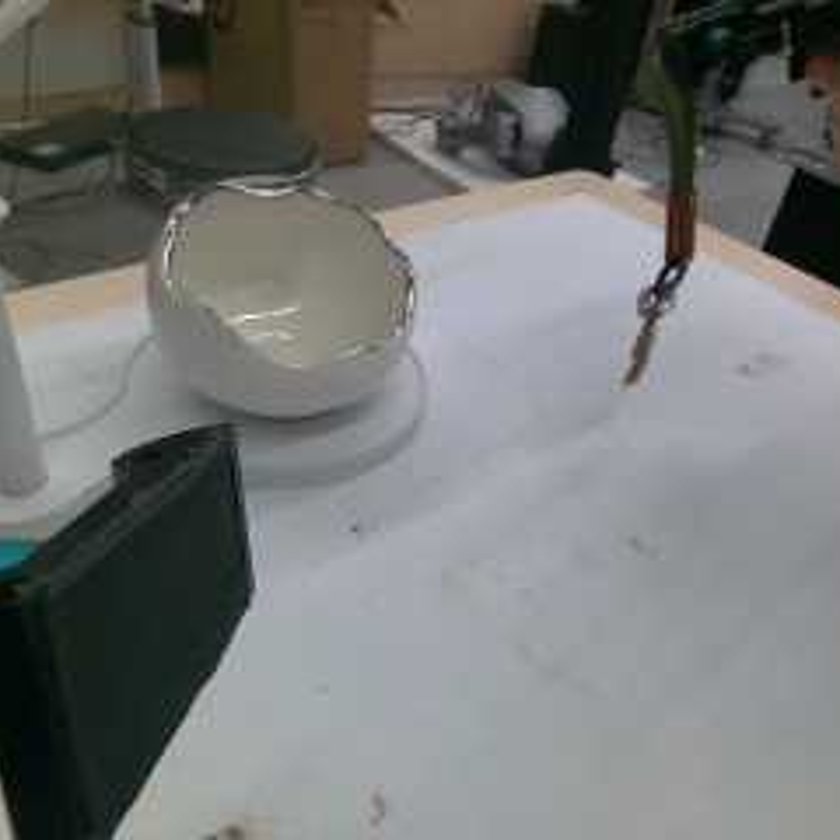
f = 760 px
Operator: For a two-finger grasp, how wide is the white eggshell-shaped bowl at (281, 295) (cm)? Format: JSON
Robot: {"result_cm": 12.9}
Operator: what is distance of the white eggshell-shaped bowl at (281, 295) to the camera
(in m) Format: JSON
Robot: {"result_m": 0.439}
